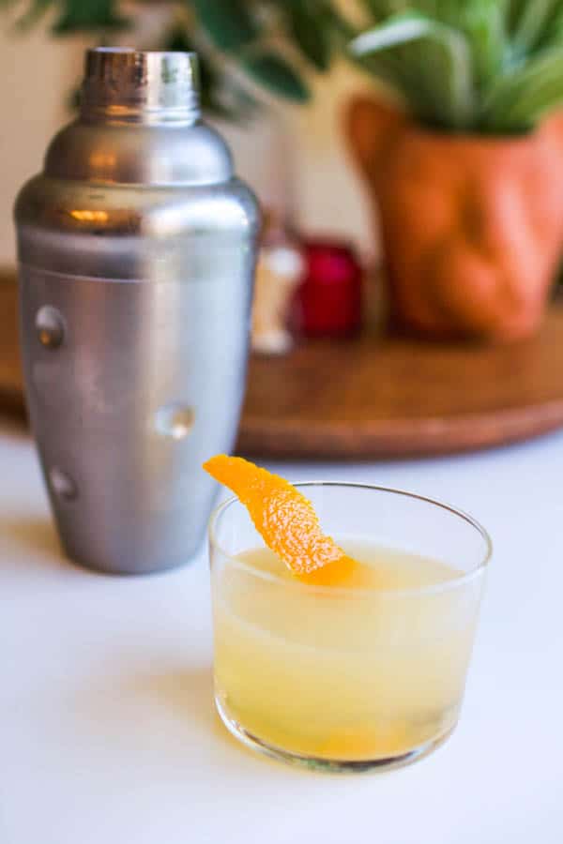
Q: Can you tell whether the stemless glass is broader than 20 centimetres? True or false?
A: false
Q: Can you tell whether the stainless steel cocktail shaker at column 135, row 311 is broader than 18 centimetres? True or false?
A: false
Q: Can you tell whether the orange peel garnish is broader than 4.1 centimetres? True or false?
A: false
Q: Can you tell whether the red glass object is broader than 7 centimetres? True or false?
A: false
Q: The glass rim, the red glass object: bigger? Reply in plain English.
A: The larger object between the glass rim and the red glass object turns out to be the glass rim.
